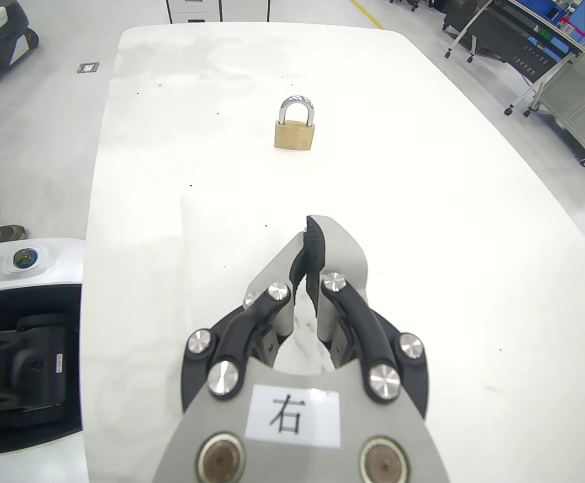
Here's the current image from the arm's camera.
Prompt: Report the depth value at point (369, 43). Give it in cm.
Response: The depth is 44.5 cm.

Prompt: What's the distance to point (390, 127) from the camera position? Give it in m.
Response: That's 0.314 m.

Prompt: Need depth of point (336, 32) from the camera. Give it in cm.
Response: Close to 45.4 cm.

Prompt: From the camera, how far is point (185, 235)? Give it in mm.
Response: The depth is 204 mm.

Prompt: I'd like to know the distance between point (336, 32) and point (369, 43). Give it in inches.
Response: roughly 3.0 in

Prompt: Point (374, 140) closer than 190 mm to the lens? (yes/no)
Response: no

